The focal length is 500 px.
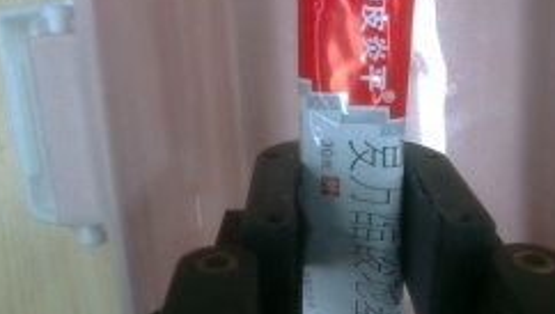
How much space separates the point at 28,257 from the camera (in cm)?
22.6

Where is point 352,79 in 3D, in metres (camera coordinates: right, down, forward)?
(0.011, -0.011, 0.070)

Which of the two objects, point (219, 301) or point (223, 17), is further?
point (223, 17)

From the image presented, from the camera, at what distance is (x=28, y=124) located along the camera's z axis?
105 millimetres

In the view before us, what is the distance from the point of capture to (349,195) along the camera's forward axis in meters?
0.076

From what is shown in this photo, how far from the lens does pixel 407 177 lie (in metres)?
0.082

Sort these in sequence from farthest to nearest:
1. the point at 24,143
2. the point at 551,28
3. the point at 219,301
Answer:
1. the point at 551,28
2. the point at 24,143
3. the point at 219,301

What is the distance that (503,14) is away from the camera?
0.630 feet

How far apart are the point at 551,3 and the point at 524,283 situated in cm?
16.9

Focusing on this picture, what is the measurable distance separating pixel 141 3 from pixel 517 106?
0.158 m

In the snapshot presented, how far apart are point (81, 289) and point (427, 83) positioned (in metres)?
0.177

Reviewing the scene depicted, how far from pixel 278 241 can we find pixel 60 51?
2.31 inches

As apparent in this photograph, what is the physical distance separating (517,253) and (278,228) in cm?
3.3

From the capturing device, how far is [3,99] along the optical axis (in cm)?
21.1

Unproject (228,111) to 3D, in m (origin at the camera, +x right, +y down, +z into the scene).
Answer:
(-0.020, -0.019, 0.206)

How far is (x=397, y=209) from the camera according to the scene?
0.260 ft

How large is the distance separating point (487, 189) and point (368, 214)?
154 millimetres

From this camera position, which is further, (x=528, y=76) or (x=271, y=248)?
(x=528, y=76)

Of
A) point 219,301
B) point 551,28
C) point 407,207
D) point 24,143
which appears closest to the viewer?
point 219,301

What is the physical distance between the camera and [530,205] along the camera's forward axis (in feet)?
0.692

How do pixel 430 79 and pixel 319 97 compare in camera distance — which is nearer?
pixel 319 97

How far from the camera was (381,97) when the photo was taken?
71mm

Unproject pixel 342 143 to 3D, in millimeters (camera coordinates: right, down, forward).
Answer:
(10, -2, 74)
